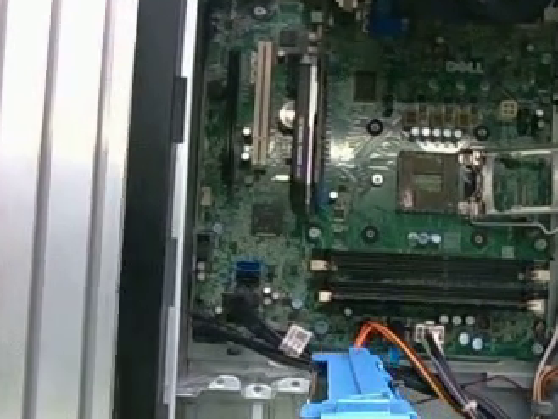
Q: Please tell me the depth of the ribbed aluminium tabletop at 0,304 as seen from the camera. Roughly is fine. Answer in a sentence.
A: The depth is 49 cm.
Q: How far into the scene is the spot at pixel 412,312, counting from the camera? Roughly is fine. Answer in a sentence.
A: That's 44 cm.
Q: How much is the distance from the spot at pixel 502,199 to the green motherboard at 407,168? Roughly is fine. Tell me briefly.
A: Estimated: 7 cm.
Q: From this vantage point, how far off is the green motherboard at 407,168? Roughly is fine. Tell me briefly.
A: 47 cm, roughly.
